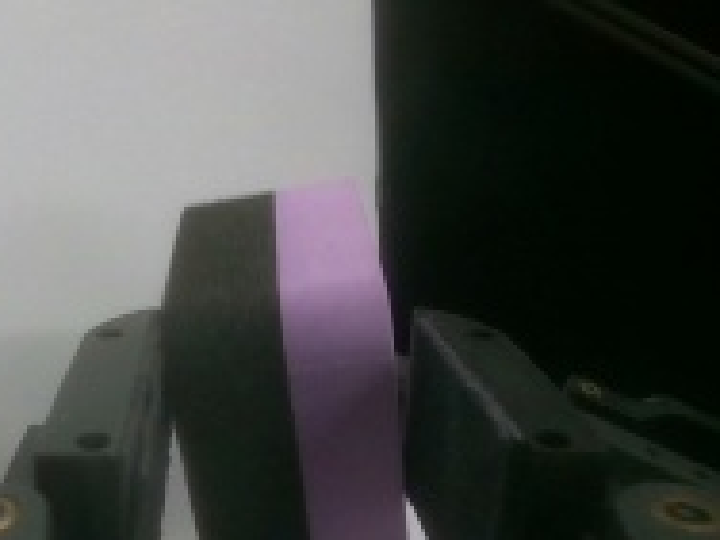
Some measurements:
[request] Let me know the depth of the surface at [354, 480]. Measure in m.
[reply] 0.114 m.
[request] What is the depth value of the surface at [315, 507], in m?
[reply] 0.114 m.
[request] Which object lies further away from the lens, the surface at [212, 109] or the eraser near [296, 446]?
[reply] The surface at [212, 109].
